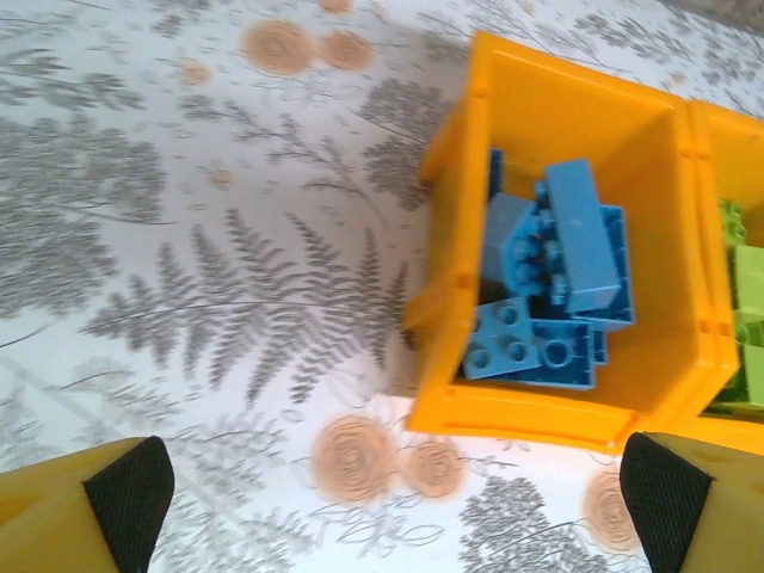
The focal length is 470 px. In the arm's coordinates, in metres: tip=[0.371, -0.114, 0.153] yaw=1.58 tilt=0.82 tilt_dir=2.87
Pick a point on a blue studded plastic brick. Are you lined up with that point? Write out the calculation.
Blue studded plastic brick: at (499, 349)
Spot straight below the gripper: (314, 450)
Offset right in the picture ≈ 0.073 m
Offset up in the picture ≈ 0.042 m
Picture right, in the arm's axes = (cos(yaw), sin(yaw)) = (cos(1.58), sin(1.58)) = (-0.009, 1.000)
Picture up, in the arm's axes = (-sin(yaw), cos(yaw)) = (-1.000, -0.009)
Move = offset right × picture right + offset up × picture up = 0.073 × (-0.009, 1.000) + 0.042 × (-1.000, -0.009) = (-0.043, 0.073) m
Target = tip + move = (0.371, -0.114) + (-0.043, 0.073) = (0.328, -0.041) m
Distance to move = √((-0.043)² + 0.073²) = 0.085 m
Lined up (within 0.02 m)? 0.085 ≥ 0.02, so no
